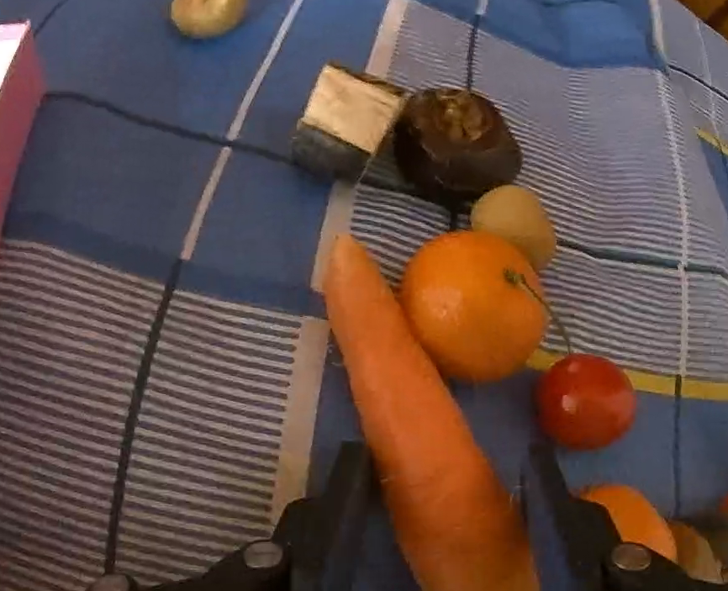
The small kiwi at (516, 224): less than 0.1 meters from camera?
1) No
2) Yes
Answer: 1) No
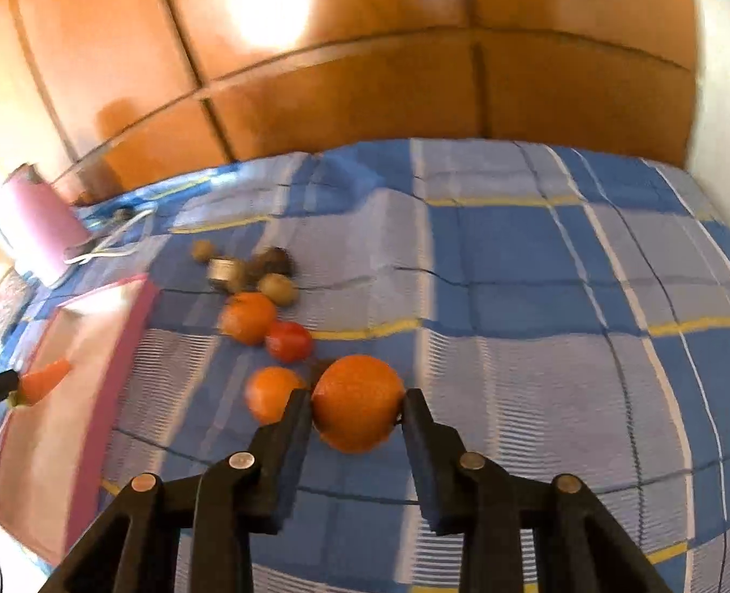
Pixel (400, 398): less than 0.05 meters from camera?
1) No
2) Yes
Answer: 1) No
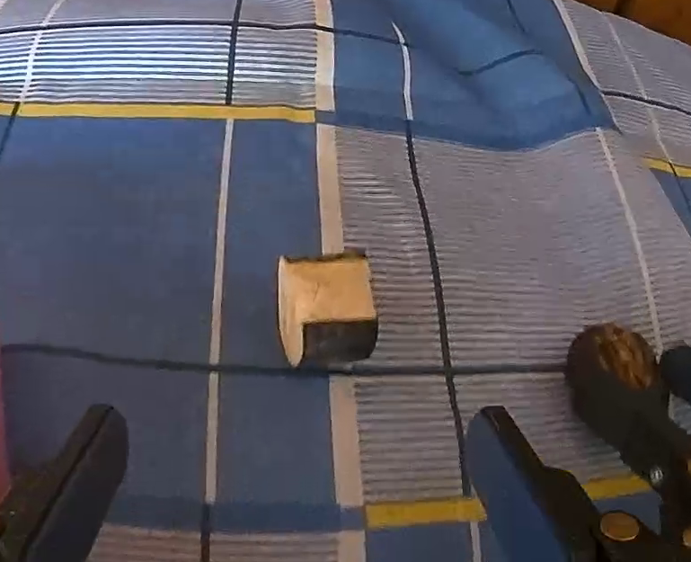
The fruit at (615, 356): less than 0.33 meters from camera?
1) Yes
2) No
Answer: 1) Yes
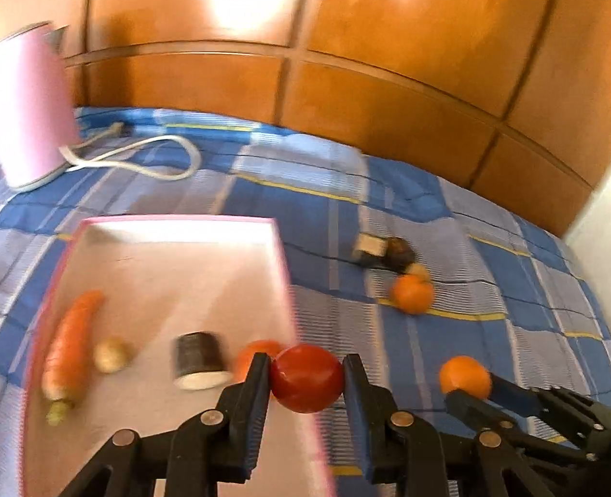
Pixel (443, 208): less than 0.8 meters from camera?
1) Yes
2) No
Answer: 1) Yes
